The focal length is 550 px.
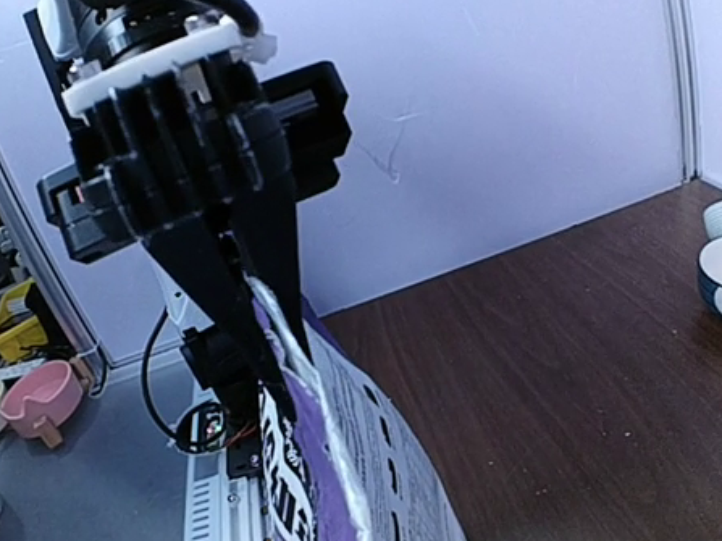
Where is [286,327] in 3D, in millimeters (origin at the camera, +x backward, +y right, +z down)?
(-141, -19, 15)

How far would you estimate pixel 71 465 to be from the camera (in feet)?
1.95

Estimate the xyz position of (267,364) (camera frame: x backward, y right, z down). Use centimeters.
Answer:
(-16.8, -2.9, 2.9)

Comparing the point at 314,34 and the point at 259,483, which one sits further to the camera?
the point at 314,34

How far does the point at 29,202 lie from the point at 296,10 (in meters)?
0.43

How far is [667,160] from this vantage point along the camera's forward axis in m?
0.80

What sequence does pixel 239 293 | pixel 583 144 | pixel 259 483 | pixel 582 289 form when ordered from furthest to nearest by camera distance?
pixel 583 144, pixel 582 289, pixel 259 483, pixel 239 293

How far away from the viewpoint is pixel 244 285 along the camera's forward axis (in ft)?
0.54

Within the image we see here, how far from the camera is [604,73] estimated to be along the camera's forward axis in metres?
0.72

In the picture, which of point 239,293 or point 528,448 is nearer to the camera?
point 239,293

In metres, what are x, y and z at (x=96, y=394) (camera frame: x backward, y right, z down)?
(-0.720, -0.384, 0.180)

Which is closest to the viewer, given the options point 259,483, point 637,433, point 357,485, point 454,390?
point 357,485

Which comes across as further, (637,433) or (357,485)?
(637,433)

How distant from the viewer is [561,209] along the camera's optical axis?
31.51 inches

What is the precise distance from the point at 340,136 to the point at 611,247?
59.6 cm

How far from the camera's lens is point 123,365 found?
769 millimetres

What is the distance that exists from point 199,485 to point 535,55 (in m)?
0.68

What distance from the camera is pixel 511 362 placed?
562 mm

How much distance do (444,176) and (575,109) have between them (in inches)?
8.85

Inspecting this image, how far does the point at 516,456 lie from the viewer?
1.494 ft

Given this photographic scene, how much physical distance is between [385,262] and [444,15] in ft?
1.15

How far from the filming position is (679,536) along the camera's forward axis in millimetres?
332

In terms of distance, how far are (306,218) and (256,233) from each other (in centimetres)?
57.8
